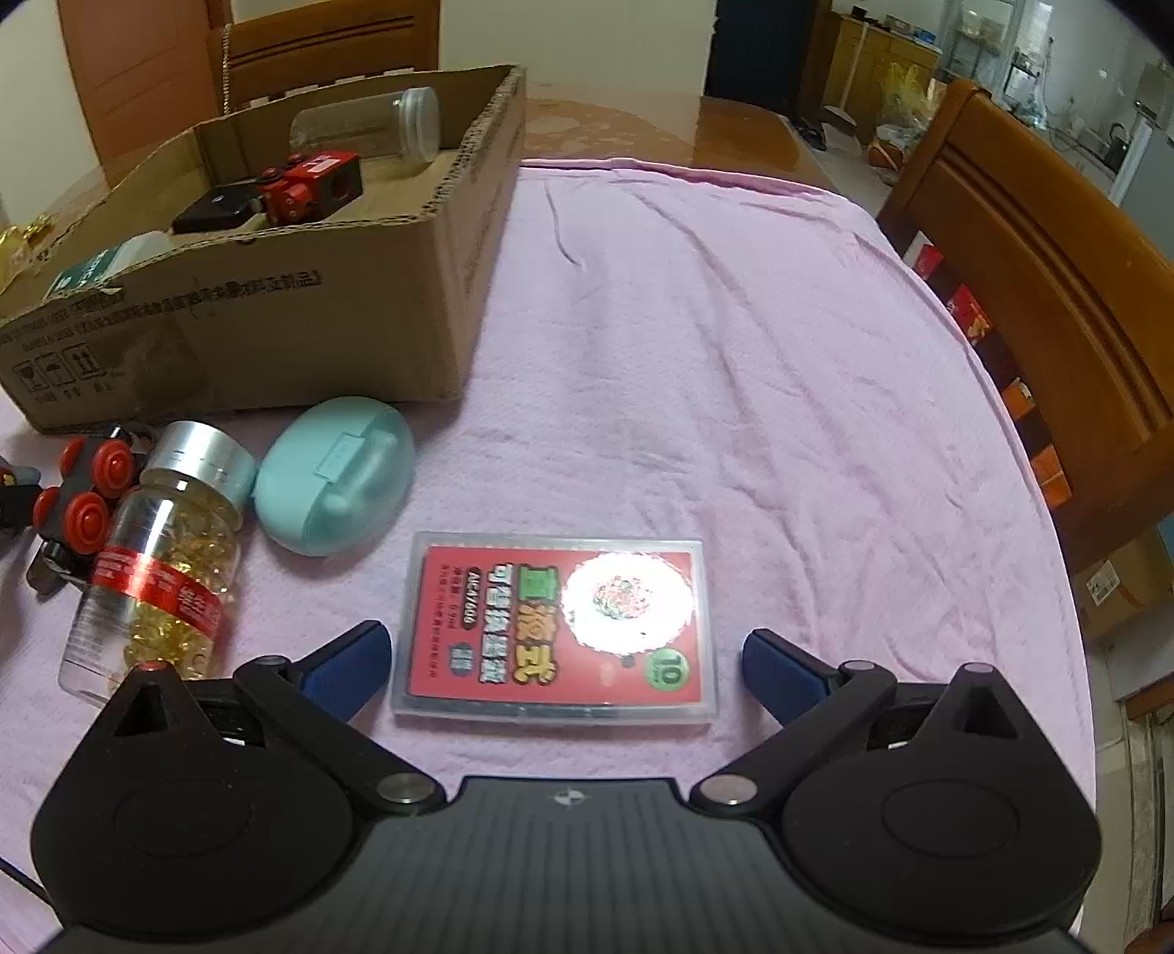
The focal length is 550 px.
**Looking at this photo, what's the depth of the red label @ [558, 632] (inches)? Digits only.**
5.6

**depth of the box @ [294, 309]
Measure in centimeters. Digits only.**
14.8

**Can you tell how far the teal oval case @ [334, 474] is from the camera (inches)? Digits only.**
6.1

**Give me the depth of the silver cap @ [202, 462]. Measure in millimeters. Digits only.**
138

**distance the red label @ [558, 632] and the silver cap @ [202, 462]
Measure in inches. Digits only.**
4.6

